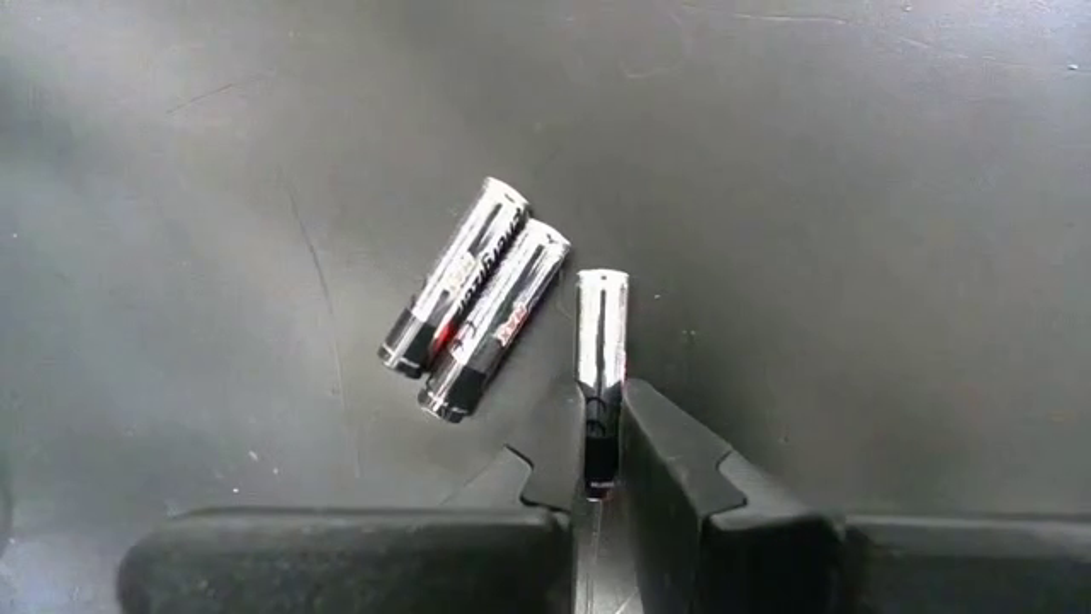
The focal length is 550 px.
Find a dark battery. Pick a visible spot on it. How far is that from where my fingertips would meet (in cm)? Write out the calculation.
Where the fingertips would meet: pixel (601, 410), depth ≈ 11.0 cm
Dark battery: pixel (600, 283), depth ≈ 10.7 cm
Forward = object depth − fingertip depth = 10.7 − 11.0 = -0.3 cm
Right of the fingertips ≈ 0.0 cm
Down from the fingertips ≈ -2.5 cm
Distance = √(forward² + right² + down²) = √((-0.3)² + 0.0² + (-2.5)²) = 2.5 cm
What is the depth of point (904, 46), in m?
0.109
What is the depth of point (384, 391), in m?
0.114
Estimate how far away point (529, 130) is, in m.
0.114
